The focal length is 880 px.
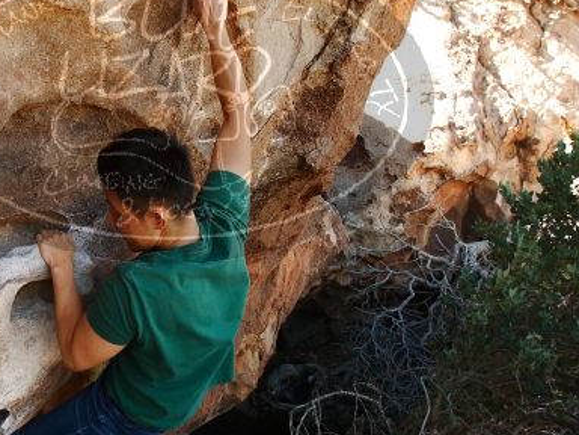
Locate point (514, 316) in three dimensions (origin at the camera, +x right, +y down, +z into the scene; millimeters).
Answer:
(785, 351, 3233)

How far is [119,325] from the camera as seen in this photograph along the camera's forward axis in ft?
6.68

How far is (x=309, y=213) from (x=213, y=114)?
0.90 metres

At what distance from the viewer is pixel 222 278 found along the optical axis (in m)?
2.19

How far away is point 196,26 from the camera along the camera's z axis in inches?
90.5

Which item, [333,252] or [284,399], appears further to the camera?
[284,399]

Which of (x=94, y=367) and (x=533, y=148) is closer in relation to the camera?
(x=94, y=367)

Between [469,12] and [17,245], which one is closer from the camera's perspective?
[17,245]

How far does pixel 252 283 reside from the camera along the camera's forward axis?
10.1 ft

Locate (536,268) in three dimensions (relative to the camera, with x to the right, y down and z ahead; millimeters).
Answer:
(844, 179, 3197)

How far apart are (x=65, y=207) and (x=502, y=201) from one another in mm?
3277

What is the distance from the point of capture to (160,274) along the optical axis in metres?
2.04

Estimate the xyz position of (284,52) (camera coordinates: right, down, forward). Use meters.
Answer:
(-0.02, -0.46, 2.54)

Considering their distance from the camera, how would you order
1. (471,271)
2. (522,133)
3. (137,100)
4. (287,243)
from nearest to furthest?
(137,100), (287,243), (471,271), (522,133)

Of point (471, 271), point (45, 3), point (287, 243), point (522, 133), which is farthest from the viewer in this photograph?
point (522, 133)

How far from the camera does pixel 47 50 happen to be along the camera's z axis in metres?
2.06

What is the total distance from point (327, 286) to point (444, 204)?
754mm

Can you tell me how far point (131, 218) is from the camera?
204cm

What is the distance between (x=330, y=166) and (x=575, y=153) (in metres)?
1.00

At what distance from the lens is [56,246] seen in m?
2.14

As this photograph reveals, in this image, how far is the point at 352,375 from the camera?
4.57 m

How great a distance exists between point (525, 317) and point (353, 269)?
153 centimetres

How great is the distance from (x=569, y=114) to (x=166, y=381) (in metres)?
3.55
